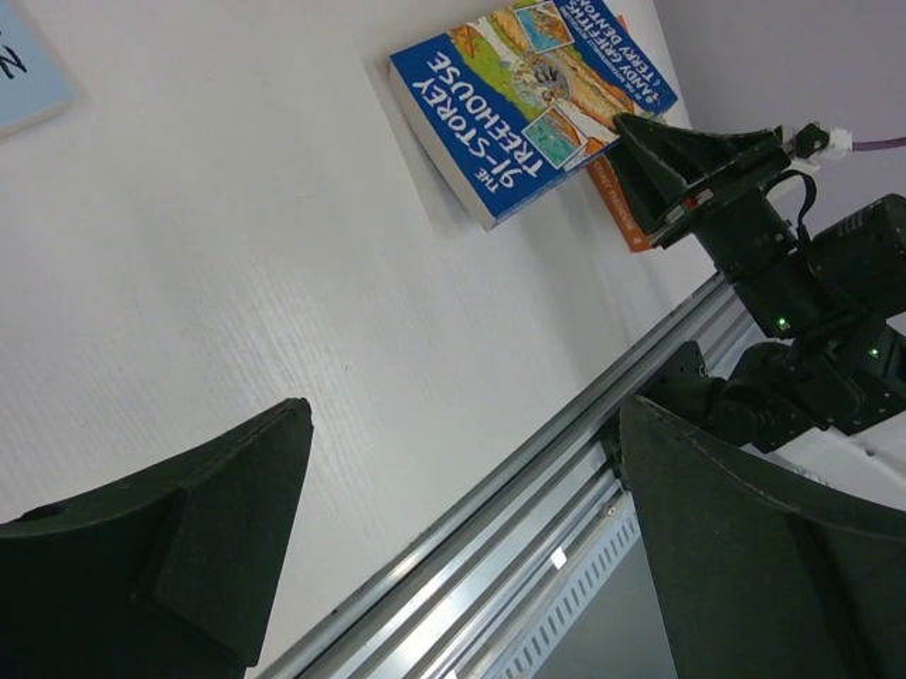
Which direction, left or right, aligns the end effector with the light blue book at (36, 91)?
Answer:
Left
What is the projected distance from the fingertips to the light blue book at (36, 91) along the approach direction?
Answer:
15.5 centimetres
